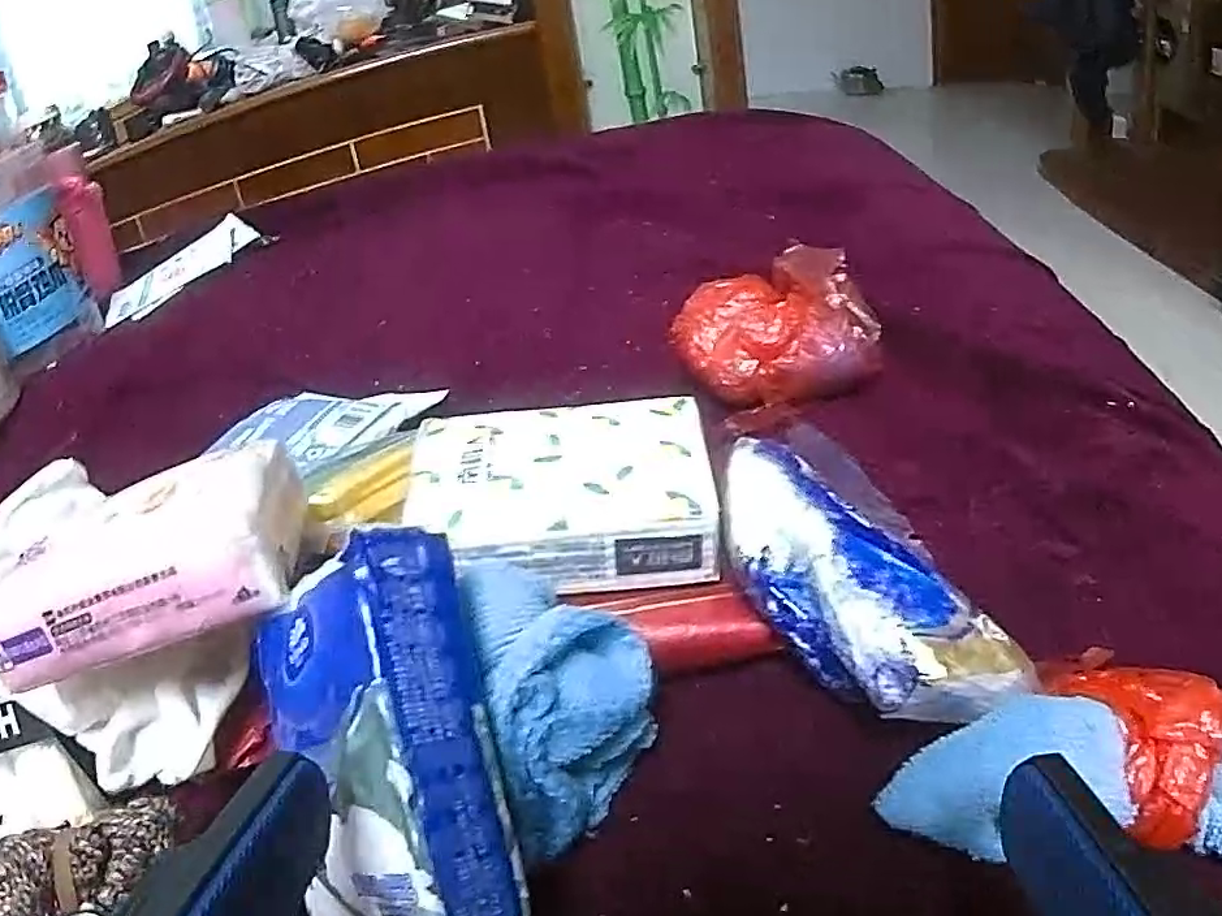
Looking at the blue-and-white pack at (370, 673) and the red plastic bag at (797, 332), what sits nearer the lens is the blue-and-white pack.
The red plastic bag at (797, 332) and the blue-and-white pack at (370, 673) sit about 19cm from each other.
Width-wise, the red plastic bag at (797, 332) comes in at 7cm.
